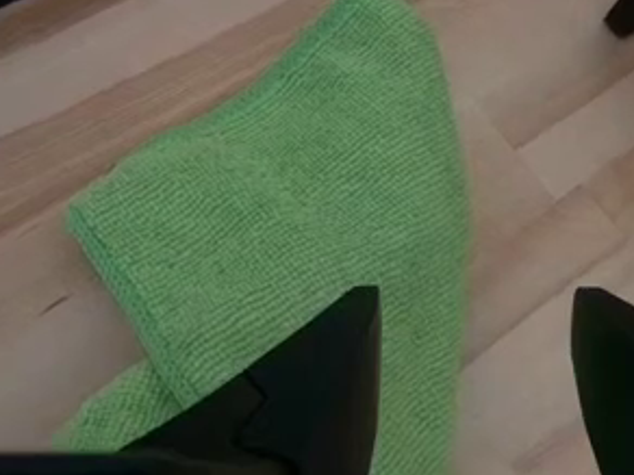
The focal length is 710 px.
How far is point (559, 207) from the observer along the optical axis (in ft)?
0.77

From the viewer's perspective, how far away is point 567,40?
25.2 cm

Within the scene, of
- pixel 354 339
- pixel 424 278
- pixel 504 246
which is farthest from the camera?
pixel 504 246

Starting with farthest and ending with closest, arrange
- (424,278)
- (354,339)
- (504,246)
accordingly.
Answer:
(504,246)
(424,278)
(354,339)

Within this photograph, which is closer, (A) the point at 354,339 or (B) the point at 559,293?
(A) the point at 354,339

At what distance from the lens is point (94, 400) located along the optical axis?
18.9 cm

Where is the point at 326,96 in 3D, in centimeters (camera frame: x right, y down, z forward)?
(0.4, -4.4, 21.8)

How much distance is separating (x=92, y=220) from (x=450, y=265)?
100 mm

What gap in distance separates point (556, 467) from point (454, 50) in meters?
0.14

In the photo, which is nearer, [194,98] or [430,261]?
[430,261]

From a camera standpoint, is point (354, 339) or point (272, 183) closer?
point (354, 339)

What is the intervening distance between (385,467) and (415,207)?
0.07 meters

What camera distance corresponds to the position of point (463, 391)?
215mm

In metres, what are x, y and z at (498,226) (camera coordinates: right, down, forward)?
(0.061, -0.004, 0.230)

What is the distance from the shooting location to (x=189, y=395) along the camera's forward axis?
177mm

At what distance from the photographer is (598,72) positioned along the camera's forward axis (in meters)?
0.25

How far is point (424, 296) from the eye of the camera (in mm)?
195

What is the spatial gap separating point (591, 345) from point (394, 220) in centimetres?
10.9

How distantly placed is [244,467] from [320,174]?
0.500 feet

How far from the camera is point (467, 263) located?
226mm

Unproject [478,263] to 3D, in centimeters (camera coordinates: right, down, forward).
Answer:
(5.3, 0.9, 22.6)

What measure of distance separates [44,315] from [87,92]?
7.1 centimetres

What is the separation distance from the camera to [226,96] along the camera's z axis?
0.23 meters
